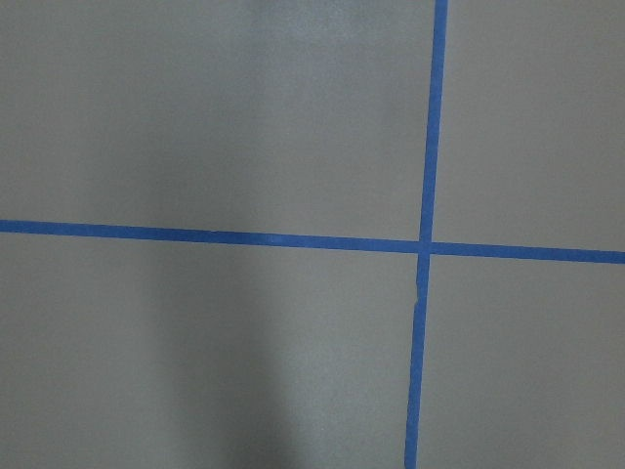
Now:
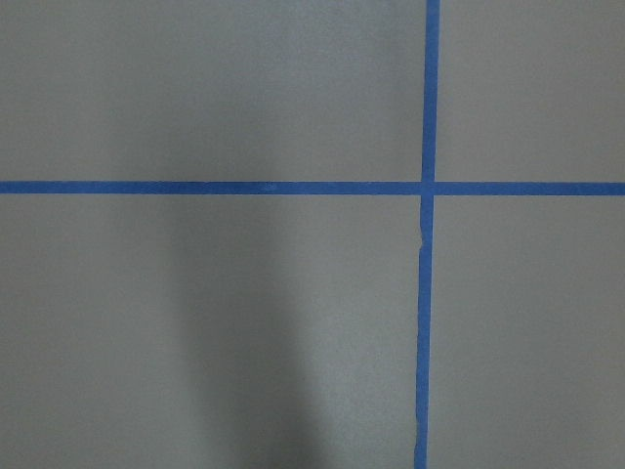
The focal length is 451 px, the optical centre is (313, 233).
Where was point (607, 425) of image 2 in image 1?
out of view
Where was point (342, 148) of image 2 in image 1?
[339, 202]
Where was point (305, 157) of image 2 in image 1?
[301, 209]
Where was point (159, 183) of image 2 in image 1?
[147, 228]
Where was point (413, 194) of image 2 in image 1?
[410, 252]
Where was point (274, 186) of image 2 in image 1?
[268, 237]
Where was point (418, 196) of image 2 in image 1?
[415, 254]
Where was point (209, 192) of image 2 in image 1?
[199, 240]
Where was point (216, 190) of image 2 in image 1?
[207, 238]
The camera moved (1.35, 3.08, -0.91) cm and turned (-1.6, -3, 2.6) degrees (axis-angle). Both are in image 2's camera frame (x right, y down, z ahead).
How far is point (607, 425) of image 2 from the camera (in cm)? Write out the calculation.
Match in image 1: out of view, so can't triangulate
Depth ~ 35.6 cm
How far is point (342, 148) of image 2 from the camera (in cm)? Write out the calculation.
Match in image 1: (339, 202)
Lens distortion: small
Without the rotation = (339, 202) rotated by (1.6, 3, -2.6) degrees = (361, 187)
Disparity in y = 187 - 148 = 39 px
Pixels from centre = 187 - 233 = -46 px
Depth = (focal length * move down - pixels from centre * move ahead) / disparity = (451 * 3.08 - (-46) * (-0.91)) / 39 = (1389.08 - 41.86) / 39 = 1347.22 / 39 = 34.5 cm
